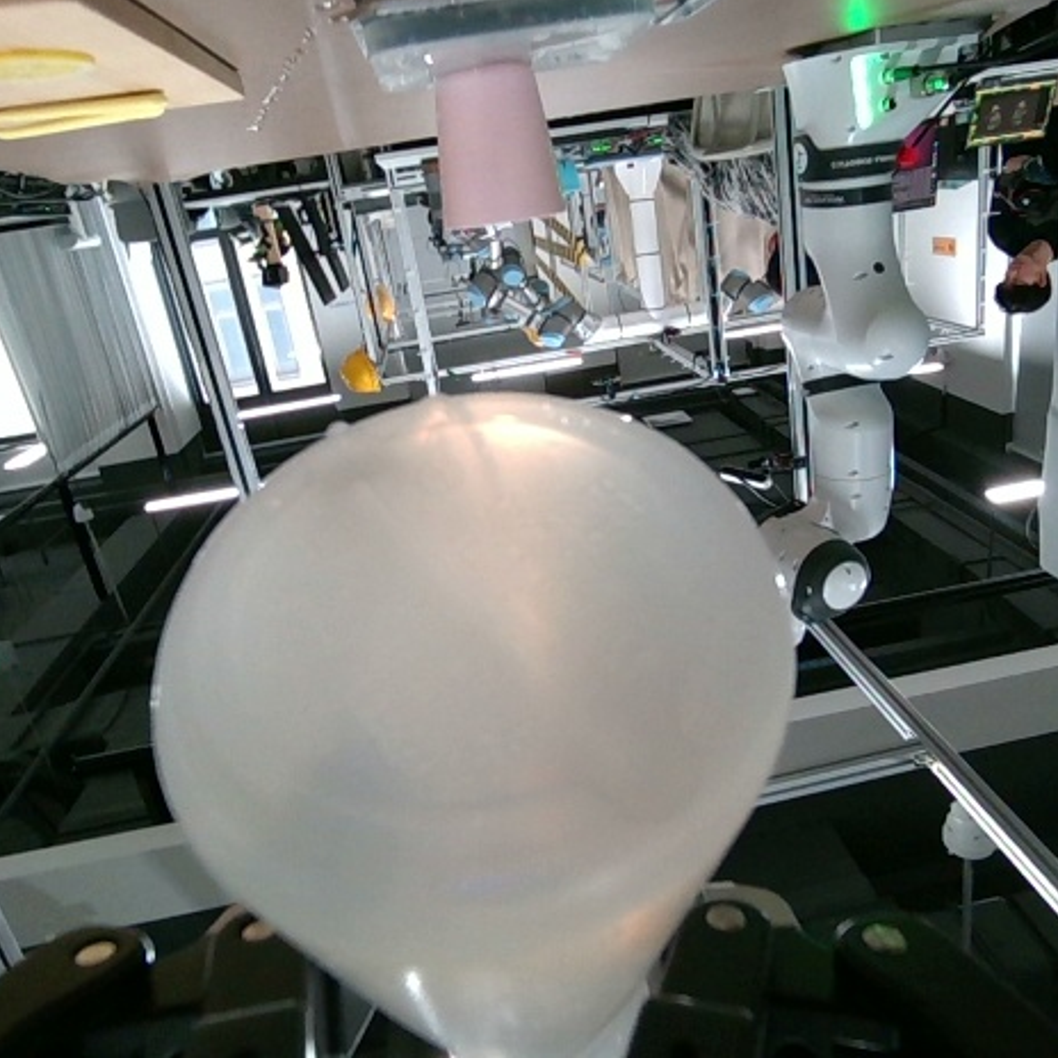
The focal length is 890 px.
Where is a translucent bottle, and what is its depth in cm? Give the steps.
Position in the image: (473, 703)
Endpoints: (323, 965), (619, 415)
Size in pixels = √((619 − 323)² + (965 − 415)²) = 625 px
True size ≈ 7.3 cm
Depth = focal length × true size ÷ size in pixels = 890 × 7.3 ÷ 625 = 10.4 cm
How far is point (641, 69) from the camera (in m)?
1.008
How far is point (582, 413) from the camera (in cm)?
11.8
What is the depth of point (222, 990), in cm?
10.1
